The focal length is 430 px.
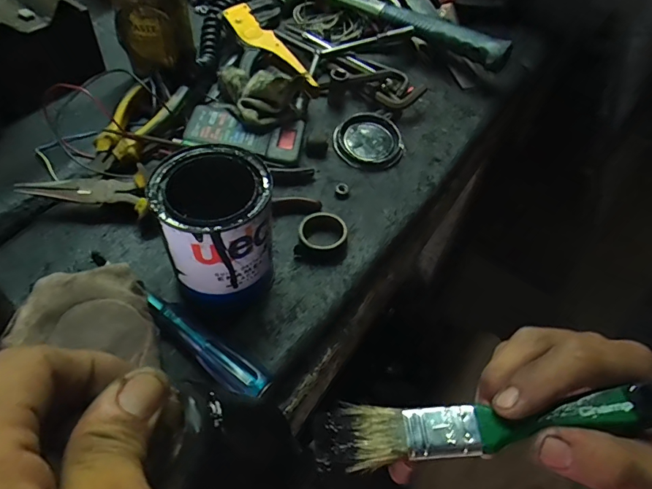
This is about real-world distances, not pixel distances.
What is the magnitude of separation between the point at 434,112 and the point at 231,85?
254 millimetres

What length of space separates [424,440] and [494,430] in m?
0.034

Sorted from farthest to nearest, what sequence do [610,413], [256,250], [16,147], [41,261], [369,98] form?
[369,98] > [16,147] > [41,261] > [256,250] > [610,413]

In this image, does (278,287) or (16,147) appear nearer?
(278,287)

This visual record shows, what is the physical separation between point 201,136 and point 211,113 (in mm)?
42

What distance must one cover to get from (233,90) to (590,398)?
0.420 metres

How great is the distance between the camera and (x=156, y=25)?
1.416 ft

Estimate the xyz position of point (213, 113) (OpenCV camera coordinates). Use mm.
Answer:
(-121, -141, 455)

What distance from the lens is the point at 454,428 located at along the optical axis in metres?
0.210

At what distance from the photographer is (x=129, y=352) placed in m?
0.296

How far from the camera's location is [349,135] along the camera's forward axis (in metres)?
0.483

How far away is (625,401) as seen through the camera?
210 mm

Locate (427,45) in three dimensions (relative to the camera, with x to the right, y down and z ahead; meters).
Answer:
(0.138, -0.271, 0.589)

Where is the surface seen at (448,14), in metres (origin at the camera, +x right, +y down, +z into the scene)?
(0.177, -0.334, 0.628)

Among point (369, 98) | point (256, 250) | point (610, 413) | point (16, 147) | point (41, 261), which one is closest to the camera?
point (610, 413)

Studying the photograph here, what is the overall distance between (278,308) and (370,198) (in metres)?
0.156

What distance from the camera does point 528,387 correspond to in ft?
0.682

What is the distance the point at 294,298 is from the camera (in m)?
0.358

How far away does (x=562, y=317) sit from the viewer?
1.751 meters

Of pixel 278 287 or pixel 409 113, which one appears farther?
pixel 409 113

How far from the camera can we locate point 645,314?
1.148 meters
